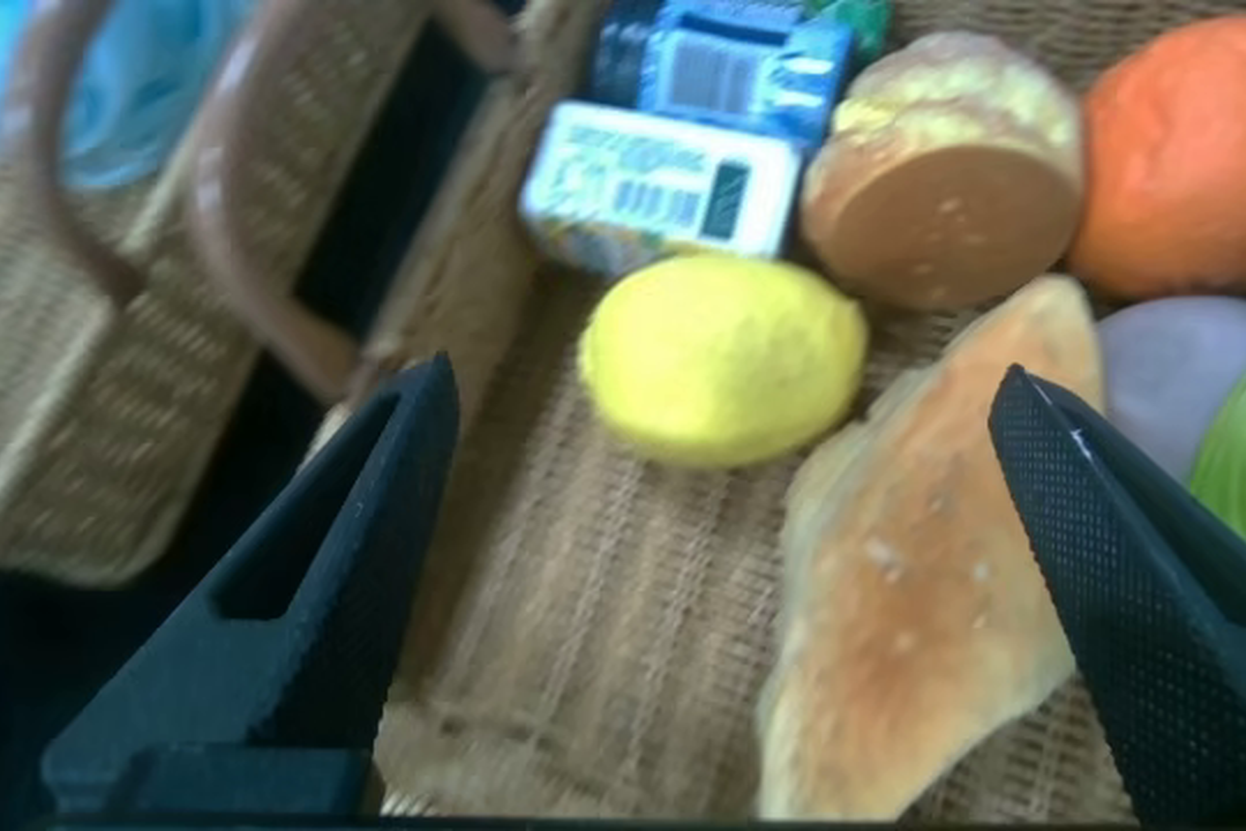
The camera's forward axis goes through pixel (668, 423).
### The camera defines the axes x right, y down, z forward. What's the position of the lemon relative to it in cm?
(1.4, -2.2, 19.2)

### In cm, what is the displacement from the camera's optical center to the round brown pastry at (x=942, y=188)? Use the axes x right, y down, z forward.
(7.1, -6.1, 19.4)

